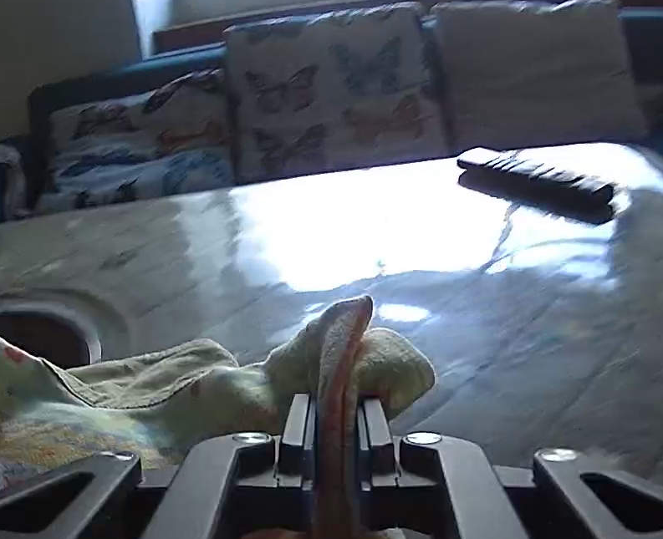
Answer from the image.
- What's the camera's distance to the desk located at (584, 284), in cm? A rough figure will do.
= 37
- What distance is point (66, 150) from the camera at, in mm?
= 1815
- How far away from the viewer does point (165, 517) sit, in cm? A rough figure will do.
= 7
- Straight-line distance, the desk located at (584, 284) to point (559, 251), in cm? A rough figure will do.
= 5
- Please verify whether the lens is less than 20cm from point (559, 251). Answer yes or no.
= No
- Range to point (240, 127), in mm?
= 1809
